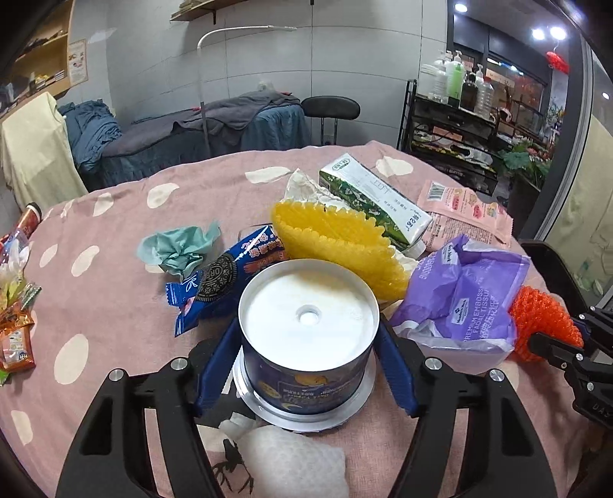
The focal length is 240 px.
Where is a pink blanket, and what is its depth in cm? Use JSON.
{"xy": [122, 332], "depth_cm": 16.8}
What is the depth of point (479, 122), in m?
0.576
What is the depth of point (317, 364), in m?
0.082
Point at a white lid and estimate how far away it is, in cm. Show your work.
Location: (309, 315)
Edge pixels: (238, 315), (378, 315)
Span in pixels = 378 - 238 = 140 px
True span ≈ 6.2 cm
Depth = focal length × true span / span in pixels = 240 × 6.2 / 140 = 10.6 cm
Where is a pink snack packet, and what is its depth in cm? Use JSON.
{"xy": [456, 211], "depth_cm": 23.2}
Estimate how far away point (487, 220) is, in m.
0.214
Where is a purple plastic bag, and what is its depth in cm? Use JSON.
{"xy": [463, 291], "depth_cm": 13.3}
